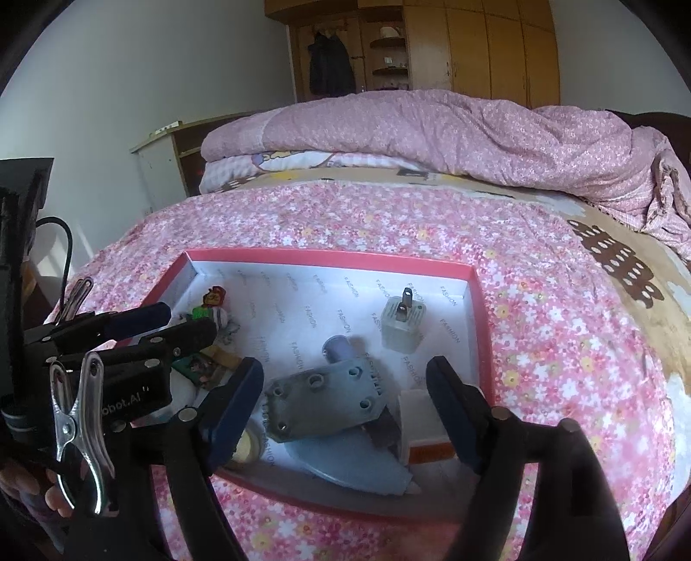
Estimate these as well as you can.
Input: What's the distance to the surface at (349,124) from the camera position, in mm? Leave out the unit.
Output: 598
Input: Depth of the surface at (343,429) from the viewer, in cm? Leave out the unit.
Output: 13.0
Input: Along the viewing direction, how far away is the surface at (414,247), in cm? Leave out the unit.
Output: 27.3
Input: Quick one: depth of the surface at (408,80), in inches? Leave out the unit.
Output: 80.5
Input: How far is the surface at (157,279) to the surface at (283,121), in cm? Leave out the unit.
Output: 60.4
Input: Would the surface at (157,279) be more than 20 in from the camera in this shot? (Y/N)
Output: N
